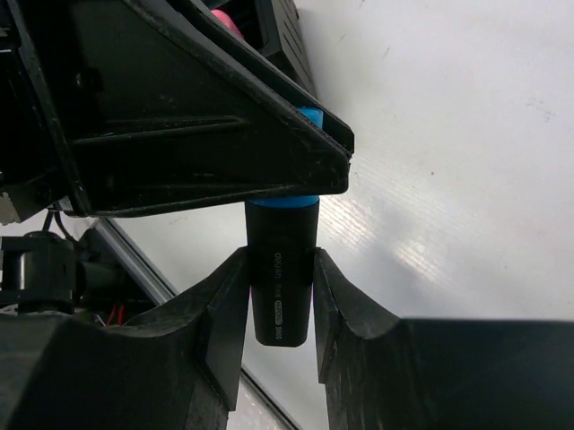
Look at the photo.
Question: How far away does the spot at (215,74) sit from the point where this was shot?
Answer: 3.9 in

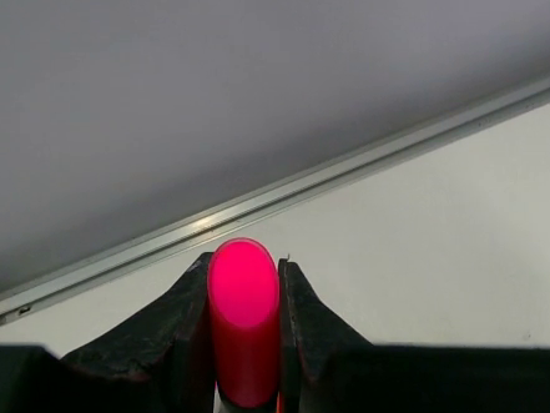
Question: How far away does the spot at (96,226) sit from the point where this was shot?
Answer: 14.4 in

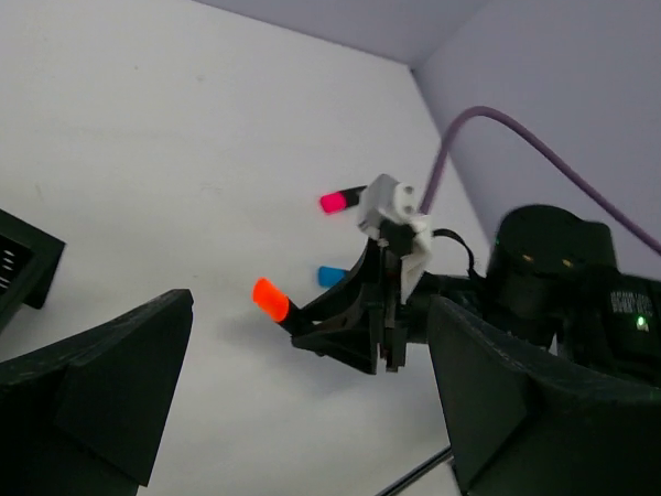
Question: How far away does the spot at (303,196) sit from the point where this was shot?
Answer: 23.2 in

